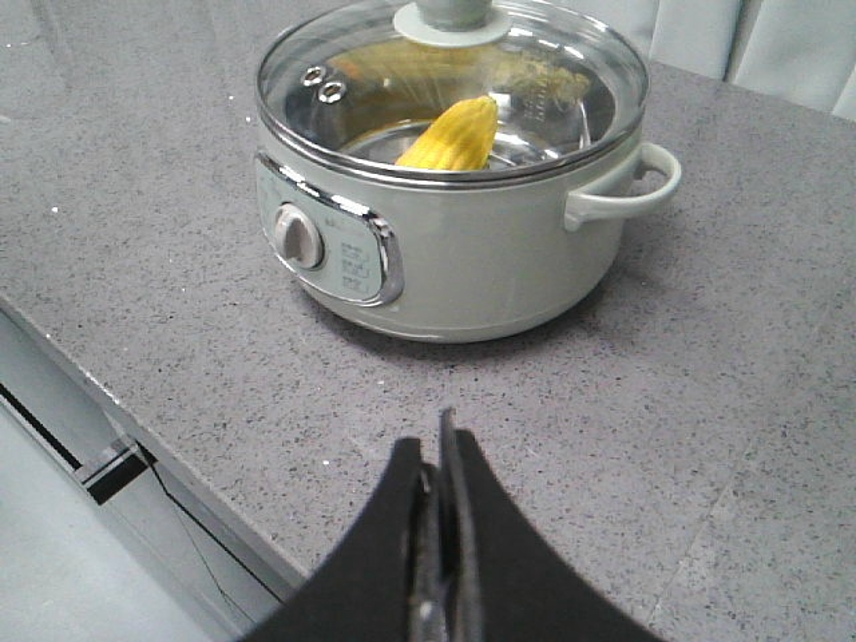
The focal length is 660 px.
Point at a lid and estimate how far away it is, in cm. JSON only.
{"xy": [554, 86], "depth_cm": 44.9}
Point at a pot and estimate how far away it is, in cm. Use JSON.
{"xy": [423, 254], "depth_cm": 35.2}
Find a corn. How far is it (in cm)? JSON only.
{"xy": [456, 143], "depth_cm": 43.7}
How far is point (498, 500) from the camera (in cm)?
8.9
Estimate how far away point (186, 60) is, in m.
0.728
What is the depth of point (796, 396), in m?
0.401
